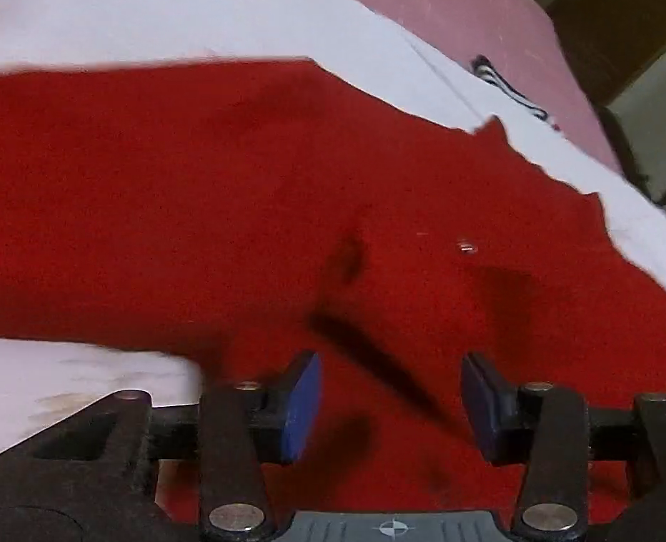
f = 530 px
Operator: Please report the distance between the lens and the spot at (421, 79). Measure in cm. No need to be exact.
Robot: 36 cm.
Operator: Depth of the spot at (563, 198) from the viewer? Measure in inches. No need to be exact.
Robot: 14 in.
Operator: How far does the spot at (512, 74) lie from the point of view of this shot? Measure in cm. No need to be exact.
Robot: 113 cm.
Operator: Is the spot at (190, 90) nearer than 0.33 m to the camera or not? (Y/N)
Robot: Y.
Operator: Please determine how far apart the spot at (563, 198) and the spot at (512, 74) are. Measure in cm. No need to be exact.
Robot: 90 cm.
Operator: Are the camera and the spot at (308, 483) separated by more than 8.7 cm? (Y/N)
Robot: Y.
